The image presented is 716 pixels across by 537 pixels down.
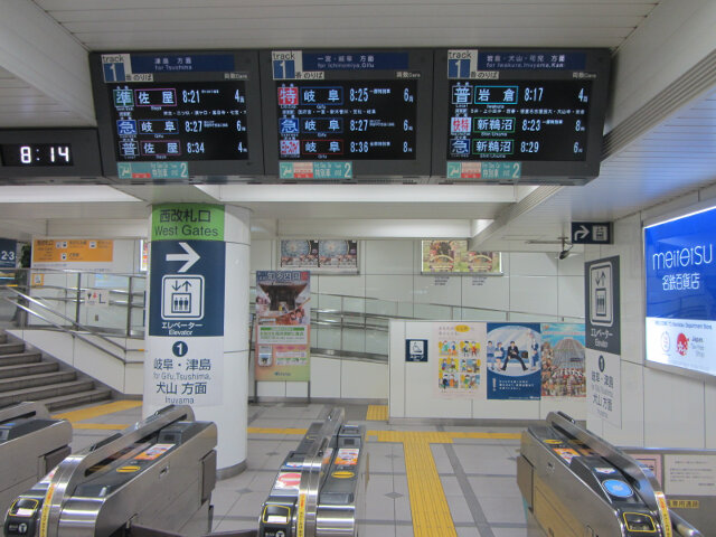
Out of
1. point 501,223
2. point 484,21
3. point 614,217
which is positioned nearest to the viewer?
point 484,21

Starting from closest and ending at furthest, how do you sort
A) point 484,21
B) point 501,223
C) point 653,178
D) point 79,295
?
point 484,21
point 653,178
point 501,223
point 79,295

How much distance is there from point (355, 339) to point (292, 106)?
7.09 m

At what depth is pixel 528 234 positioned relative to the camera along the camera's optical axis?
6.05m

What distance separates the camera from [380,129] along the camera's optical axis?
2920mm

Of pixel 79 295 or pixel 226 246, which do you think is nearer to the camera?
pixel 226 246

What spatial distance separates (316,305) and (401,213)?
4671mm

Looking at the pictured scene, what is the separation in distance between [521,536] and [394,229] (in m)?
4.82

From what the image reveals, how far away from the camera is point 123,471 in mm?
2518

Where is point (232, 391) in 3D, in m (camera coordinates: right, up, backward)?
(-1.30, -1.26, -5.12)

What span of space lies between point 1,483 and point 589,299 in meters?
5.25

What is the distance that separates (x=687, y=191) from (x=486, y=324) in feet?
14.8

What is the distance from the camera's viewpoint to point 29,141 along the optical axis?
10.1 feet

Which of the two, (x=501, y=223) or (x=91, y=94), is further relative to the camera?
(x=501, y=223)

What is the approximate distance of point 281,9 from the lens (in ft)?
8.16

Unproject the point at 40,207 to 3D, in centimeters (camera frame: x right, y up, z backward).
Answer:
(-358, 69, -561)

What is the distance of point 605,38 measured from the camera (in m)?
2.67

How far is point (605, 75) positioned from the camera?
2.75 metres

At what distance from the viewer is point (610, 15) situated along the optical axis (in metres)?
2.45

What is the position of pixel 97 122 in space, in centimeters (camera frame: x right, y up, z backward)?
(-157, 88, -300)

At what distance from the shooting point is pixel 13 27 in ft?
7.61

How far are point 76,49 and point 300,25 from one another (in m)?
1.31

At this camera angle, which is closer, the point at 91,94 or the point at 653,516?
the point at 653,516
